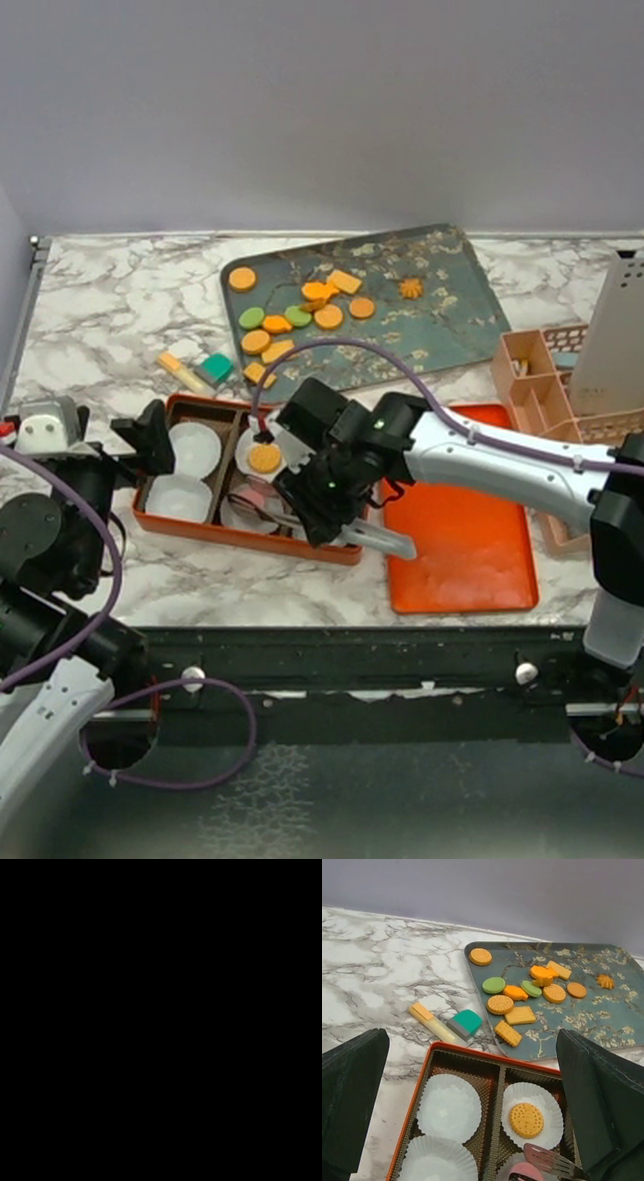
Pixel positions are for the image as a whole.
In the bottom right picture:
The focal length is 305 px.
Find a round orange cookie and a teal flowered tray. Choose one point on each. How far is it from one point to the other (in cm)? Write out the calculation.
Round orange cookie: pixel (527, 1119), depth ≈ 41.5 cm
Teal flowered tray: pixel (622, 1026), depth ≈ 60.7 cm
Offset across the image ≈ 24.4 cm
Depth offset = 60.7 - 41.5 = 19.2 cm
Distance = √(offset across the image² + depth offset²) = √(24.4² + 19.2²) = 31.0 cm
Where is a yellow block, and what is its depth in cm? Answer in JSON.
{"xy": [432, 1022], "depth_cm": 50.1}
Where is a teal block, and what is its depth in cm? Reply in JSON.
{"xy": [468, 1020], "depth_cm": 51.2}
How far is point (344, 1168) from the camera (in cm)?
10.2
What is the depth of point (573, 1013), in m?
0.602
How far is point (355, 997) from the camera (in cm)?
51.6
